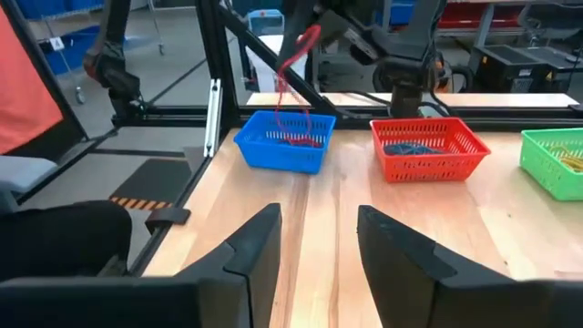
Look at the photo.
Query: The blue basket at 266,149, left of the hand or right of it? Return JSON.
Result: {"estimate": "left"}
